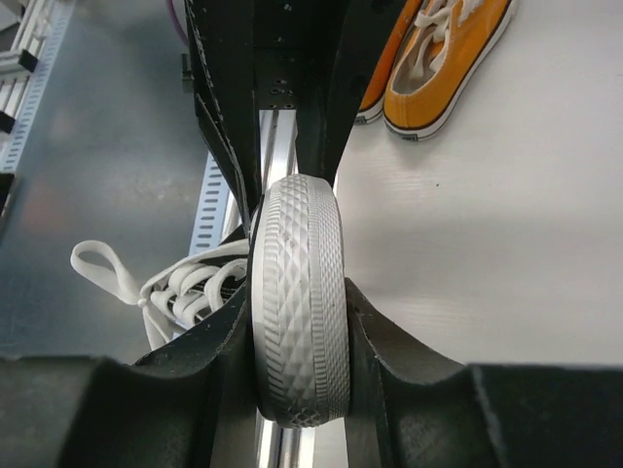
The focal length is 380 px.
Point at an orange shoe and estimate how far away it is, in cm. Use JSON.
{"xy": [458, 31], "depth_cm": 36.0}
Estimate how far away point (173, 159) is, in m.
0.495
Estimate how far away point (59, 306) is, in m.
0.474
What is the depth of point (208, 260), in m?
0.195
